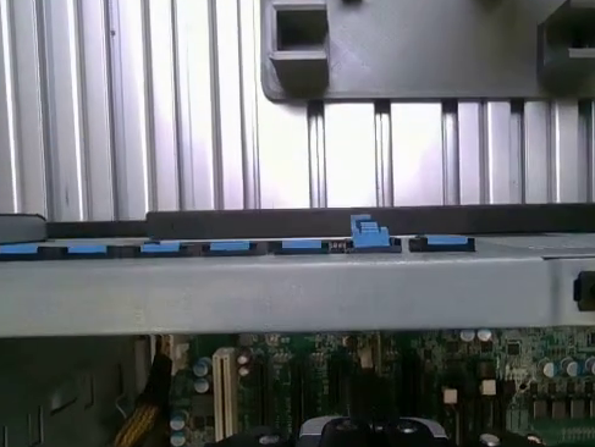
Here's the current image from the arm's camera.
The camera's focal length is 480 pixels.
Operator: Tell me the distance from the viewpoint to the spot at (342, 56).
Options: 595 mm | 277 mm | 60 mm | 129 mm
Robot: 277 mm
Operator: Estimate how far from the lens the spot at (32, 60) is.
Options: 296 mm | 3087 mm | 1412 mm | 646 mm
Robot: 296 mm
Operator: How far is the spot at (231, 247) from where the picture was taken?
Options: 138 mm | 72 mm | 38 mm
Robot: 138 mm
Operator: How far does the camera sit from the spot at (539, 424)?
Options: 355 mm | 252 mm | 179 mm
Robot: 252 mm
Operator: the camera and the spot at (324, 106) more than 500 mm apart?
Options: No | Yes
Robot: No
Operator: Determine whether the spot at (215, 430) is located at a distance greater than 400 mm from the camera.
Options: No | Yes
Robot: No
